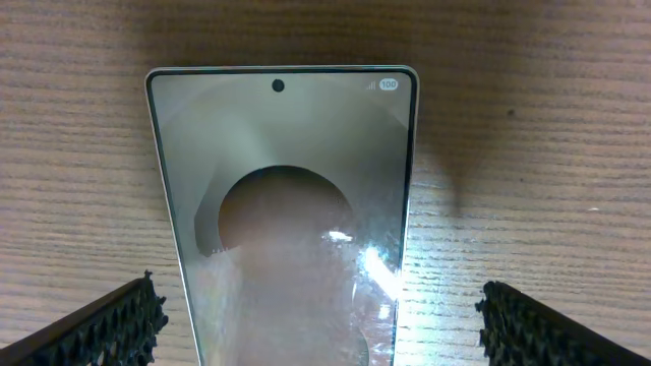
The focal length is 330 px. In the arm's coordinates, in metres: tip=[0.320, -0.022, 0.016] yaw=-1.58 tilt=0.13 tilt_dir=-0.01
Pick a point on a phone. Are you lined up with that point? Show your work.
Phone: at (286, 138)
Where the gripper would land: (325, 266)
Error right in the image: about -0.012 m
Error up in the image: about 0.044 m
Image right, in the arm's axes = (cos(yaw), sin(yaw)) = (cos(-1.58), sin(-1.58)) = (-0.009, -1.000)
Image up, in the arm's axes = (-sin(yaw), cos(yaw)) = (1.000, -0.009)
Move = error right * image right + error up * image up = -0.012 * (-0.009, -1.000) + 0.044 * (1.000, -0.009) = (0.044, 0.012) m
New position = tip + move = (0.320, -0.022) + (0.044, 0.012) = (0.364, -0.010) m
Length of the move = sqrt(0.044^2 + 0.012^2) = 0.046 m
Lined up (within 0.02 m)? 0.046 >= 0.02, so no
